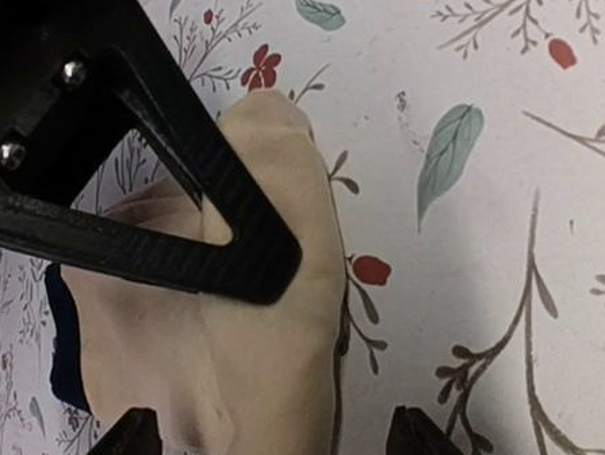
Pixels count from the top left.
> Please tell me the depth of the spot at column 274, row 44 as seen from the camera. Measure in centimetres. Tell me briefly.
Somewhere near 14.6 centimeters.
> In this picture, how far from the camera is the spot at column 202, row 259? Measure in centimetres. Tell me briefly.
Approximately 9.4 centimeters.
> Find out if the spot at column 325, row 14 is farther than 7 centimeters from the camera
yes
